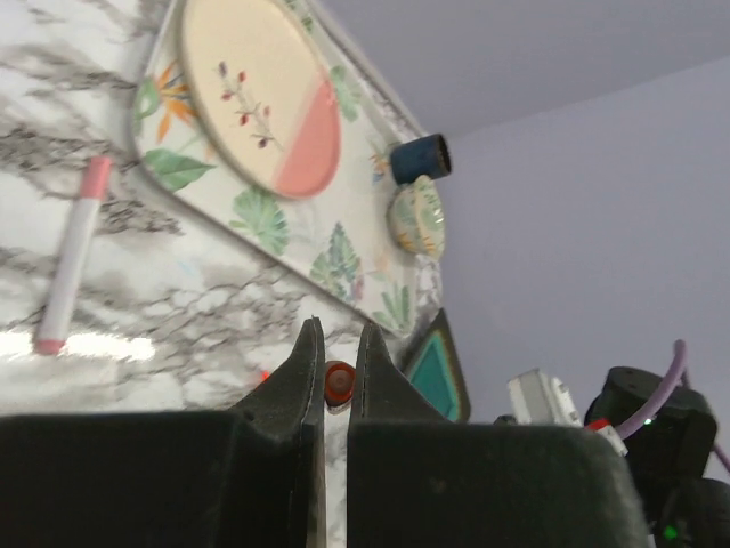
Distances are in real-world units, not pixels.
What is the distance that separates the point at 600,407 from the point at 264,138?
1.166ft

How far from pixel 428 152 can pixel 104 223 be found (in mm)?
465

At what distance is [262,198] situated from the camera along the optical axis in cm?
40.6

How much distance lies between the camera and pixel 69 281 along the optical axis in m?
0.25

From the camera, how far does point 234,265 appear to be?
0.37m

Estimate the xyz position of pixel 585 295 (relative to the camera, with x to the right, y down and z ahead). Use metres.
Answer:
(0.357, 0.026, 0.729)

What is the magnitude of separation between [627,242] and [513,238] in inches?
7.14

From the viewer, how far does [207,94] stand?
0.35 metres

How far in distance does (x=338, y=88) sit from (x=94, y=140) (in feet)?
1.14

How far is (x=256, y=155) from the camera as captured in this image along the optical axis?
39.4cm

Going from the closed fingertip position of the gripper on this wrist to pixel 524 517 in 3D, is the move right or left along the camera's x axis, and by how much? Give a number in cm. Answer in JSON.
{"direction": "right", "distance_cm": 1.7}

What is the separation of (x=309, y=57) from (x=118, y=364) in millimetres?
376

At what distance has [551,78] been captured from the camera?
73.2 centimetres

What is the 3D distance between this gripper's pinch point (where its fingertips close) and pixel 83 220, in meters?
0.20

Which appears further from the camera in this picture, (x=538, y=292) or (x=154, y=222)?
(x=538, y=292)

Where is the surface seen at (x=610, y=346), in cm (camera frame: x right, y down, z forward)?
(38.2, 10.5, 69.7)

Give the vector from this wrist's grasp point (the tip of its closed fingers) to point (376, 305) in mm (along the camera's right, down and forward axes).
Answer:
(18, 14, 424)

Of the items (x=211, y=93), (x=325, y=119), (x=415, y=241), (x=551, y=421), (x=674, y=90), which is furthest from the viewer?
(x=674, y=90)

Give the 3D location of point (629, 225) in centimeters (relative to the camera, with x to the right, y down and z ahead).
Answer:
(42.1, -8.7, 71.5)

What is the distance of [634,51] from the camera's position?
2.203ft

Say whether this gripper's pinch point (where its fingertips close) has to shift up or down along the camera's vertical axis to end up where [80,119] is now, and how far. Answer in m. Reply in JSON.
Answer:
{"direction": "up", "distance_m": 0.118}

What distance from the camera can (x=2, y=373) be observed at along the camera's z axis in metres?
0.22

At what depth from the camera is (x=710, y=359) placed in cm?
63.2

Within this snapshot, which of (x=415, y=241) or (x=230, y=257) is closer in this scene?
(x=230, y=257)

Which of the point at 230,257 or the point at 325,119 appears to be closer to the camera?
the point at 230,257

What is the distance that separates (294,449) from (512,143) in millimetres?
885

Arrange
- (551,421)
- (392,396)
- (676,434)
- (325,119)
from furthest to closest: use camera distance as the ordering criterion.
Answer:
1. (325,119)
2. (676,434)
3. (551,421)
4. (392,396)
